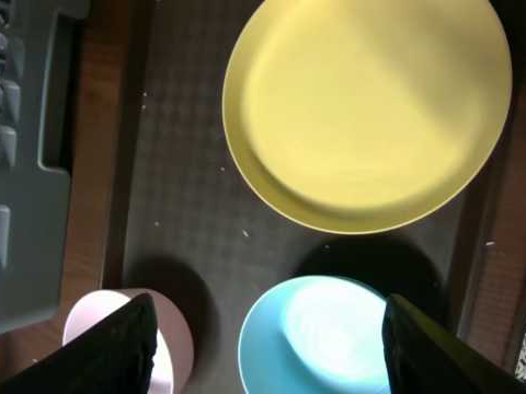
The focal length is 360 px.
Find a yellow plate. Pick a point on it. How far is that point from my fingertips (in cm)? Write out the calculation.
Where the fingertips would meet: at (264, 325), depth ~ 9.5 cm
Yellow plate: at (369, 80), depth ~ 24.4 cm
Forward = object depth - fingertip depth = 24.4 - 9.5 = 14.9 cm
Right of the fingertips ~ 7.2 cm
Down from the fingertips ~ -11.4 cm
Total distance = sqrt(forward**2 + right**2 + down**2) = sqrt(14.9**2 + 7.2**2 + (-11.4)**2) = 20.1 cm
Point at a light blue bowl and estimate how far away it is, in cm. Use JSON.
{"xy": [310, 338], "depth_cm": 26.6}
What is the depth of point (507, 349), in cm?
22.0
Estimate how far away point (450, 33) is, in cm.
22.2
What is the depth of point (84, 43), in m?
0.352
